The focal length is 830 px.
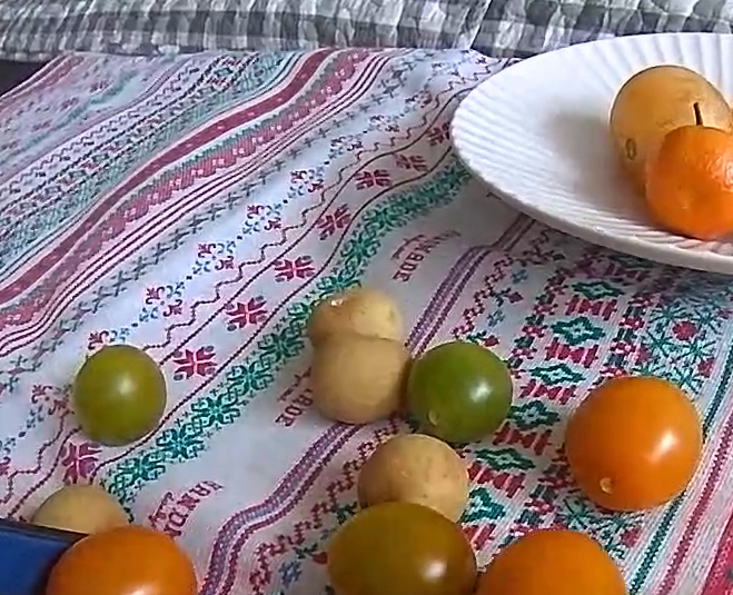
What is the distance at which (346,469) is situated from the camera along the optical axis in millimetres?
219

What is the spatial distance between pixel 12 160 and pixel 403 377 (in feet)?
1.21

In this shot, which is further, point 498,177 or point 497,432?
point 498,177

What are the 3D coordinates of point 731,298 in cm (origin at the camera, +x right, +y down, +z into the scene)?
(11.2, -0.2, 24.0)

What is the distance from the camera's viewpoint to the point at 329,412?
23.0 centimetres

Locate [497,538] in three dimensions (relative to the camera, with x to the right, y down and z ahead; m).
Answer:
(0.030, 0.057, 0.189)

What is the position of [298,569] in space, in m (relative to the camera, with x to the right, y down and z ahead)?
(-0.017, 0.062, 0.186)

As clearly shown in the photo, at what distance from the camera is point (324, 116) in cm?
42.5

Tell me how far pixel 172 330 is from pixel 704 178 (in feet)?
0.61

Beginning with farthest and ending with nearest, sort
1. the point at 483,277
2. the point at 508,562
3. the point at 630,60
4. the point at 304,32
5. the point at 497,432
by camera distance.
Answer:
the point at 304,32 → the point at 630,60 → the point at 483,277 → the point at 497,432 → the point at 508,562

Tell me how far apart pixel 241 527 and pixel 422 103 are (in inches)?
10.36

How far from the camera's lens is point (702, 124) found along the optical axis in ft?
0.87

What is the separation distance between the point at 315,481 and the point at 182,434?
50 millimetres

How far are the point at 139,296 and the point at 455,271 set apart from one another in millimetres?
116

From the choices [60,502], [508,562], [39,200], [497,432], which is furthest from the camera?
[39,200]

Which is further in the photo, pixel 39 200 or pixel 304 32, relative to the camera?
pixel 304 32

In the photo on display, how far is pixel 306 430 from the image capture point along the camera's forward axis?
0.23 meters

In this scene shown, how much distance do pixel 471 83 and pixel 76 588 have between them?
0.32m

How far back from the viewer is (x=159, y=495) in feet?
0.71

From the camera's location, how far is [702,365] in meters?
0.22

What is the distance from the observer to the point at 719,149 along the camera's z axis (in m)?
0.24

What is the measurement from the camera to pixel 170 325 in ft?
0.96

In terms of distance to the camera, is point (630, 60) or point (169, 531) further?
point (630, 60)
